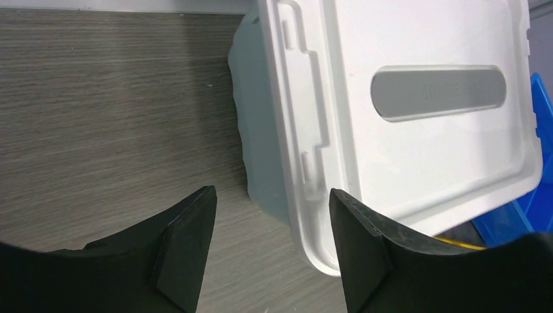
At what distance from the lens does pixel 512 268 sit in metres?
0.039

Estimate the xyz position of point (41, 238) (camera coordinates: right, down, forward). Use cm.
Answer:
(-18.7, 6.5, 22.1)

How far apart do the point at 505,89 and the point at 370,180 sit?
0.604ft

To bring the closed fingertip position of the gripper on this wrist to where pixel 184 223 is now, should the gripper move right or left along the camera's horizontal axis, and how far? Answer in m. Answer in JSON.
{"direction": "left", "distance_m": 0.029}

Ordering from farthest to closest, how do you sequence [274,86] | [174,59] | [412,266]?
1. [174,59]
2. [274,86]
3. [412,266]

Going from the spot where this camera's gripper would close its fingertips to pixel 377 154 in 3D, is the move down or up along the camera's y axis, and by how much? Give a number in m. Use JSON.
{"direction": "up", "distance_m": 0.020}

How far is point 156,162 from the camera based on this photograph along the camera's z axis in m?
0.261

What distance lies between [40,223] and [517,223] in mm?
585

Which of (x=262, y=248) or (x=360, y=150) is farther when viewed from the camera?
(x=262, y=248)

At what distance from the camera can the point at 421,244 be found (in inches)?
2.82

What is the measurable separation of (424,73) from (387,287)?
0.578 feet

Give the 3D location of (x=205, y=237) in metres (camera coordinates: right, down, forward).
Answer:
(-0.032, 0.037, 0.128)

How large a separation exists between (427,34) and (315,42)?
0.331ft

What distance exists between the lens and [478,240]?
50.2 cm

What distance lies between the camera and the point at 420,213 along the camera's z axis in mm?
195

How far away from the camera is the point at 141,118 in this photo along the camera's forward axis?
256mm

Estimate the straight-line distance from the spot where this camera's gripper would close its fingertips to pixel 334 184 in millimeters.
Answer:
41

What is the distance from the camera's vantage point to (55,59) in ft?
0.744

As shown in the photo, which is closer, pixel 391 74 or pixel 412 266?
pixel 412 266

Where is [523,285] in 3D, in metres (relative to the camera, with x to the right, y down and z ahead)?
(0.033, 0.017, 0.037)

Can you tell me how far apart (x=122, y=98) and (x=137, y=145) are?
0.142 feet

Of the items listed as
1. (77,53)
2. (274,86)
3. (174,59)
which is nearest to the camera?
(274,86)

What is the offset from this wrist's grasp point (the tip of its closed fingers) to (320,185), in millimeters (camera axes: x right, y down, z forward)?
(29, -2, 13)

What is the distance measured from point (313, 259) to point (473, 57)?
212 millimetres

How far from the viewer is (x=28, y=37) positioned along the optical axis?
219mm

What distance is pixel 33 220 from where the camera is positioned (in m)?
0.219

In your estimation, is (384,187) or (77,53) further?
(77,53)
